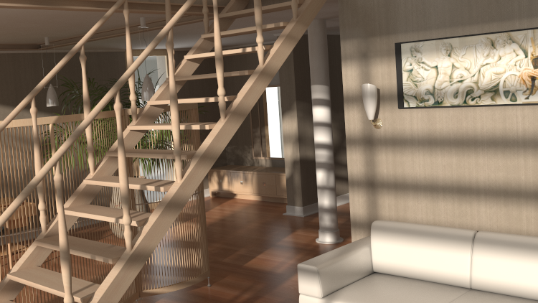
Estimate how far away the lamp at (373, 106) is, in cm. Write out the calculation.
Opposite edges: (368, 83), (374, 128)
Physical size ≈ 34.1 cm
Size in pixels = √((374 - 368)² + (128 - 83)²) = 45 px
Focal length ≈ 640 px
Distance = focal length · physical size / size in pixels = 640 · 34.1 / 45 = 485.0 cm
